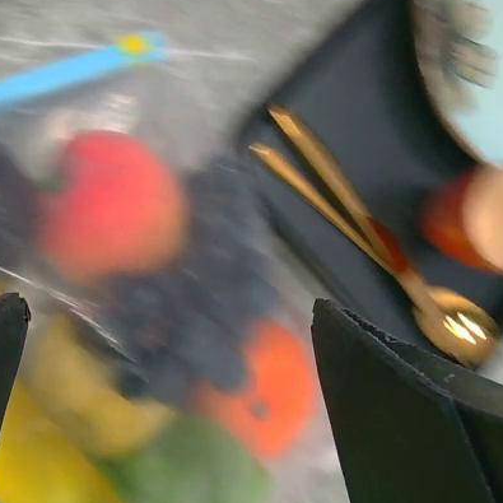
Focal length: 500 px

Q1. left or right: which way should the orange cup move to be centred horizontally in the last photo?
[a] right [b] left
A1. b

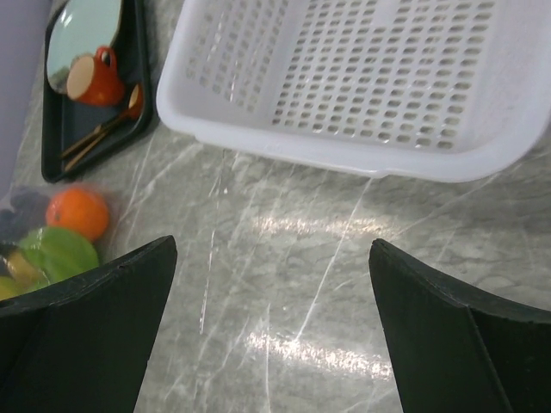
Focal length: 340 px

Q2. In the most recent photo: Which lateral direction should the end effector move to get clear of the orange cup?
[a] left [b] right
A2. b

